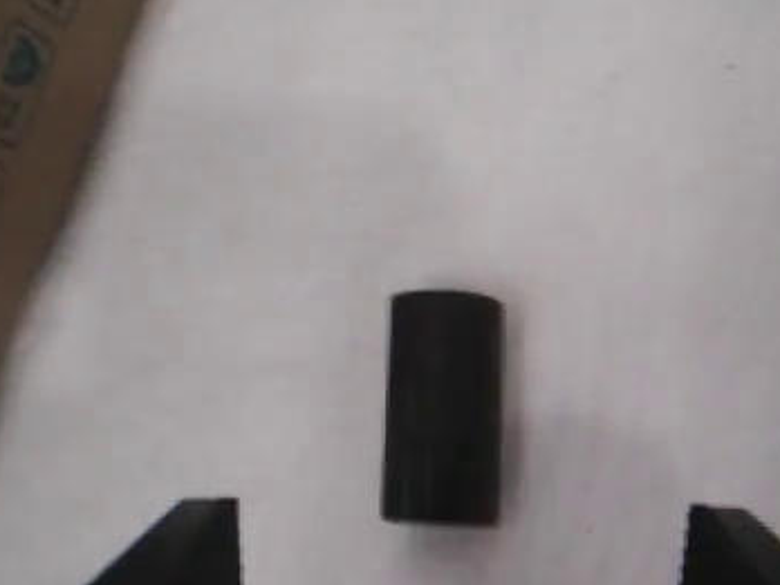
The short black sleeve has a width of 0.6 inches.
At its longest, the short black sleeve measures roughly 1.3 inches.
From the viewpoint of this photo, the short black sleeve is 6.0 inches away.
